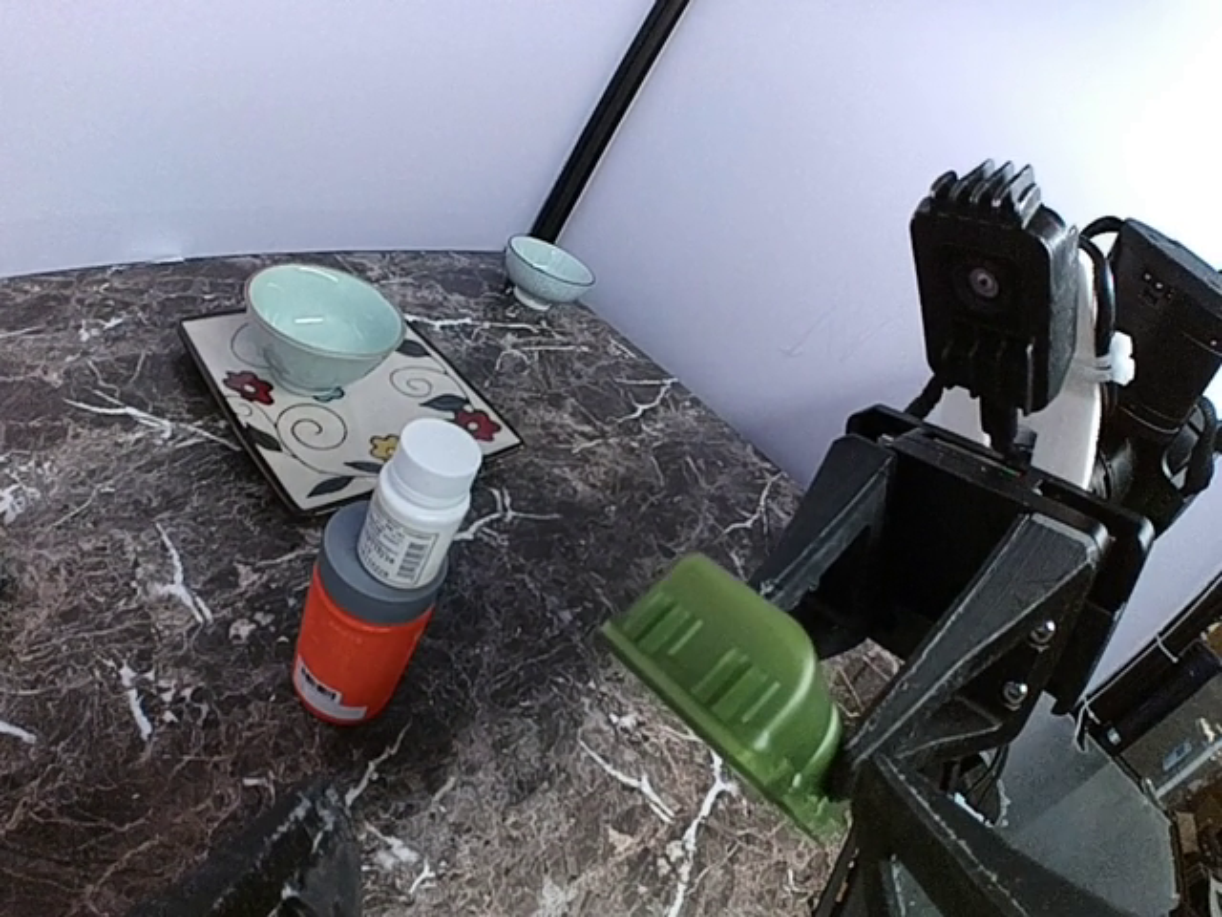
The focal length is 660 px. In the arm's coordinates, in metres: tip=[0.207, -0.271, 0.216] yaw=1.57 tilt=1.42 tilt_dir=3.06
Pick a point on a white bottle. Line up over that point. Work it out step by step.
White bottle: pixel (422, 497)
Spot straight below the gripper: below the image
Error right in the image ≈ -0.038 m
Error up in the image ≈ 0.119 m
Image right, in the arm's axes = (cos(yaw), sin(yaw)) = (cos(1.57), sin(1.57)) = (0.001, 1.000)
Image up, in the arm's axes = (-sin(yaw), cos(yaw)) = (-1.000, 0.001)
Move = error right × image right + error up × image up = -0.038 × (0.001, 1.000) + 0.119 × (-1.000, 0.001) = (-0.119, -0.038) m
Target = tip + move = (0.207, -0.271) + (-0.119, -0.038) = (0.088, -0.309) m
Length of the move = √((-0.119)² + (-0.038)²) = 0.125 m
Already lined up (within 0.02 m)? 0.125 ≥ 0.02, so no
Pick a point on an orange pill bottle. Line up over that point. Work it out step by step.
Orange pill bottle: pixel (363, 625)
Spot straight below the gripper: below the image
Error right in the image ≈ -0.041 m
Error up in the image ≈ 0.114 m
Image right, in the arm's axes = (cos(yaw), sin(yaw)) = (cos(1.57), sin(1.57)) = (0.001, 1.000)
Image up, in the arm's axes = (-sin(yaw), cos(yaw)) = (-1.000, 0.001)
Move = error right × image right + error up × image up = -0.041 × (0.001, 1.000) + 0.114 × (-1.000, 0.001) = (-0.114, -0.041) m
Target = tip + move = (0.207, -0.271) + (-0.114, -0.041) = (0.093, -0.312) m
Length of the move = √((-0.114)² + (-0.041)²) = 0.121 m
Already lined up (within 0.02 m)? 0.121 ≥ 0.02, so no
